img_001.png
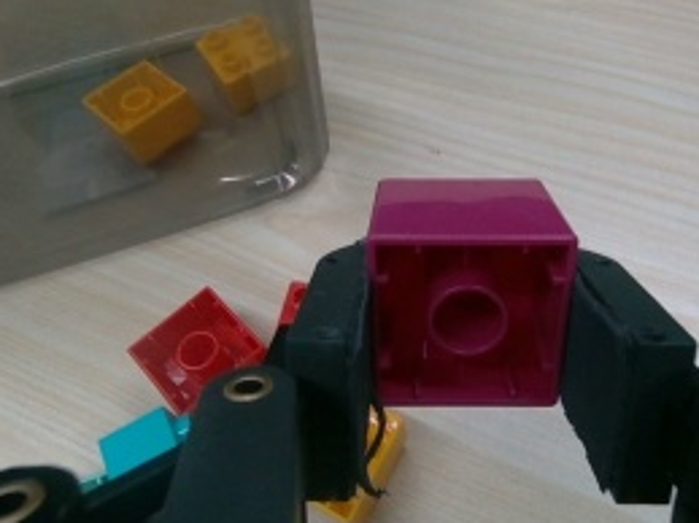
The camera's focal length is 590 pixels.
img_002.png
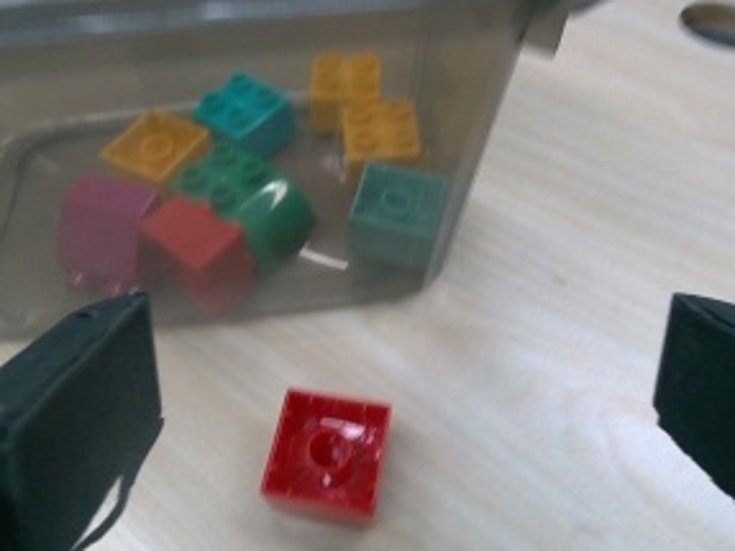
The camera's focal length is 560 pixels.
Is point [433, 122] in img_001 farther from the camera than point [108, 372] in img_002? Yep
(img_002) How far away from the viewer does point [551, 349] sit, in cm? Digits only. 20.1
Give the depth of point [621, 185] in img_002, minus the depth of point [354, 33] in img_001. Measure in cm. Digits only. -5.0
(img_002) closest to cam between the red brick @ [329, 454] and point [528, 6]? point [528, 6]
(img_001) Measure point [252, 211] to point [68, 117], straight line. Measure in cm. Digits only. 11.0
